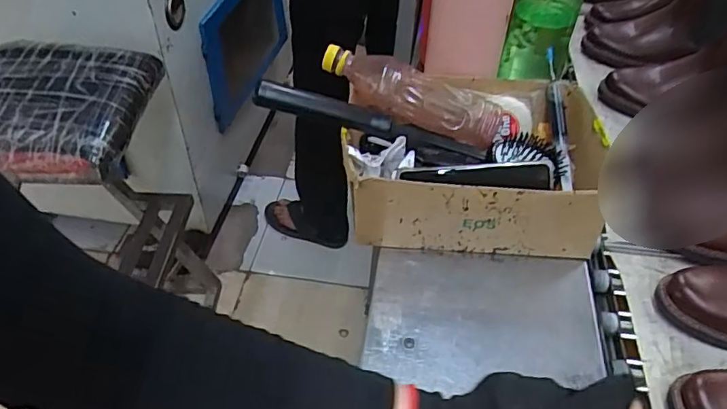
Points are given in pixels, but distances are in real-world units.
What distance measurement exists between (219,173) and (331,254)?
0.387 meters

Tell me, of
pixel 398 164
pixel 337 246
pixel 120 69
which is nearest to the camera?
pixel 398 164

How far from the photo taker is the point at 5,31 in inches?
42.54

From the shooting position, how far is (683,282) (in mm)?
575

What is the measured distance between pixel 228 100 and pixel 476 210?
1006 millimetres

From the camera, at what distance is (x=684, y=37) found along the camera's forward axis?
0.928 metres

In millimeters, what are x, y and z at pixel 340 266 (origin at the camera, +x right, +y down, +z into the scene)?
(-61, 167, 1463)

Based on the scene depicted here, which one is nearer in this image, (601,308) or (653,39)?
(601,308)

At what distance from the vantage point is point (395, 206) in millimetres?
562

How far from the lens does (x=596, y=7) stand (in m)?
0.988

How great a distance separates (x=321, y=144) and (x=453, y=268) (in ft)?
2.461

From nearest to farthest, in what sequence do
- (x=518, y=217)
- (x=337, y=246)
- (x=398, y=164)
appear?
(x=518, y=217) < (x=398, y=164) < (x=337, y=246)

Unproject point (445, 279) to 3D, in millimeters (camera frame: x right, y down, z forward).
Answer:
(88, 81, 587)

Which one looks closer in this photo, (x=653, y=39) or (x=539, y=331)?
(x=539, y=331)

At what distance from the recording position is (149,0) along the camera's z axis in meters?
1.018

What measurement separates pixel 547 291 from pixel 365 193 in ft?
0.750

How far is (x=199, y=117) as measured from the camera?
4.577ft

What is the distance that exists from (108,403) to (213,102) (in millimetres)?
1138

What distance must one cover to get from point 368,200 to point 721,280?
0.373 metres

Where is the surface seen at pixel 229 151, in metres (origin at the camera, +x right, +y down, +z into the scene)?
(-0.369, -0.145, 1.503)

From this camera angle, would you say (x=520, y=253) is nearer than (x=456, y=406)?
No

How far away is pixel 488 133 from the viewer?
63.1cm

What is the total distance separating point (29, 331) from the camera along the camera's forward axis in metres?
0.284
